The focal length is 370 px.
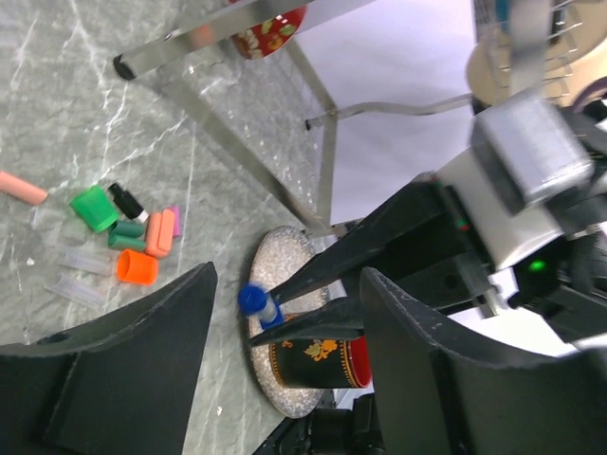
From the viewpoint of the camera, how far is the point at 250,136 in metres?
0.566

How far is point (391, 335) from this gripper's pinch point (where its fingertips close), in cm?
6.0

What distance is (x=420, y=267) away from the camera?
19.4cm

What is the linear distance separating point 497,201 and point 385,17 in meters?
0.739

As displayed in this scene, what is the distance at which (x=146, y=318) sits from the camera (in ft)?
0.294

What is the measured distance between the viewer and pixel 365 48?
2.588 ft

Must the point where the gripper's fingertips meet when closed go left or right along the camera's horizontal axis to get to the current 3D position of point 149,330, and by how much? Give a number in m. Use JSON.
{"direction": "left", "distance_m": 0.030}

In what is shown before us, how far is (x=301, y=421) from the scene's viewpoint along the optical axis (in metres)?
0.529

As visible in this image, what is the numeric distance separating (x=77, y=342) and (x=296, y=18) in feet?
1.653

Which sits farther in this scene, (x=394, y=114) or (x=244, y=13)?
(x=394, y=114)

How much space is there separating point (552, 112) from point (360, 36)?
754 mm

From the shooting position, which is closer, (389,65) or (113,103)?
(113,103)

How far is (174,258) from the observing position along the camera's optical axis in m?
0.377

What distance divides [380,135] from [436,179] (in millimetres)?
629

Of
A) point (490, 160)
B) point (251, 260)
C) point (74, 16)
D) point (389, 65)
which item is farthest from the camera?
point (389, 65)

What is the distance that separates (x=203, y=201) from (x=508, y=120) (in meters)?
0.355

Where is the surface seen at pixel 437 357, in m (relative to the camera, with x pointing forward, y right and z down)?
(0.065, 0.024, 0.023)

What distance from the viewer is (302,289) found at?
0.207m

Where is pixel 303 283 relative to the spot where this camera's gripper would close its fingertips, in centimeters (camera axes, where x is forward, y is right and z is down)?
(5.7, 0.7, 1.2)

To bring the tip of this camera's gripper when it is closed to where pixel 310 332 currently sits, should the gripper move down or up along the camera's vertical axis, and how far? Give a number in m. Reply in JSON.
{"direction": "down", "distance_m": 0.042}

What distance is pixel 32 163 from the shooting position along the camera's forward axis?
0.267 metres

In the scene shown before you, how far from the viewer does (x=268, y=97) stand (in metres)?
0.646

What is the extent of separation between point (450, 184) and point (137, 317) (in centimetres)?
15.8

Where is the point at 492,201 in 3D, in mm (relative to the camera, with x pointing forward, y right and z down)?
(174, 90, -13)

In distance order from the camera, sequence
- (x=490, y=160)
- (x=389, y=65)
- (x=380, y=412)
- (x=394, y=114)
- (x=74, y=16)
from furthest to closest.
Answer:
(x=389, y=65) → (x=394, y=114) → (x=74, y=16) → (x=490, y=160) → (x=380, y=412)

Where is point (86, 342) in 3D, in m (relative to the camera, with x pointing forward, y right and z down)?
(0.072, -0.042, 0.022)

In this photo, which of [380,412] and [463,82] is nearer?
[380,412]
